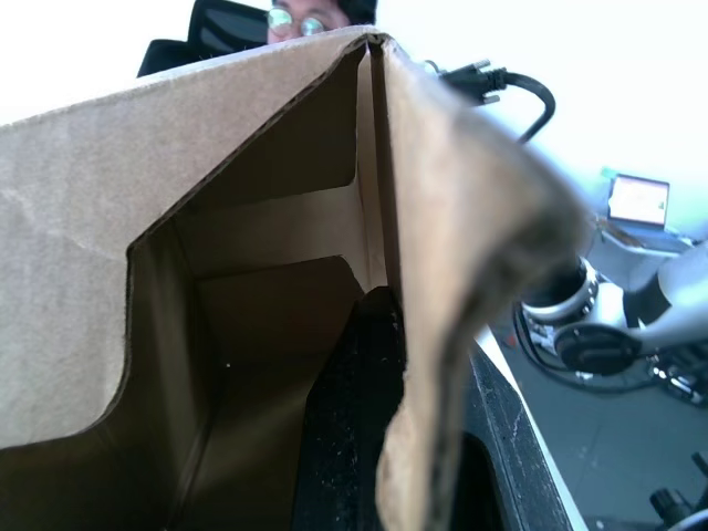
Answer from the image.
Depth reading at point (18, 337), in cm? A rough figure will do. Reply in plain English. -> It's about 5 centimeters away.
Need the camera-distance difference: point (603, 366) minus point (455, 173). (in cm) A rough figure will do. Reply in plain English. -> Just about 29 centimeters.
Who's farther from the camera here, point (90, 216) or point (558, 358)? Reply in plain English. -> That's point (558, 358).
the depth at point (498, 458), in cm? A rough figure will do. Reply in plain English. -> I'd say 6 centimeters.
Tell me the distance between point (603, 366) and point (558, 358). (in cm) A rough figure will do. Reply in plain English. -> About 3 centimeters apart.
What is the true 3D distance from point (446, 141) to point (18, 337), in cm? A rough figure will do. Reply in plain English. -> Best guess: 6 centimeters.
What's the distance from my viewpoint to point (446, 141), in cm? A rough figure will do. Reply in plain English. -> Its depth is about 6 centimeters.
